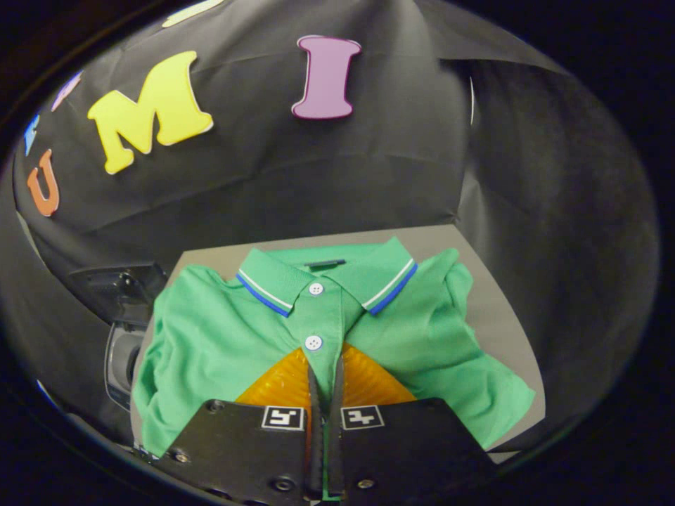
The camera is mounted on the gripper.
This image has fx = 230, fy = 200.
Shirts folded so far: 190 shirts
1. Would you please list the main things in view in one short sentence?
In view are a green polo shirt on a grey surface, colourful letters on a black backdrop, and a black and orange gripper.
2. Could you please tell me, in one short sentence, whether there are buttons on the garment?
Yes, there are white buttons on the garment.
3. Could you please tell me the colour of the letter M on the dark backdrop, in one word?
Yellow
4. how far away is the spot at pixel (259, 270) from the spot at pixel (491, 310)
Roughly is fine.
211 millimetres.
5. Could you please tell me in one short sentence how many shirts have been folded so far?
So far, 190 shirts have been folded.
6. Which of the two, the spot at pixel (290, 90) or the spot at pixel (491, 310), is further from the camera?
The spot at pixel (290, 90).
7. Which would the camera see as farther away: the spot at pixel (226, 169) or the spot at pixel (198, 316)?
The spot at pixel (226, 169).
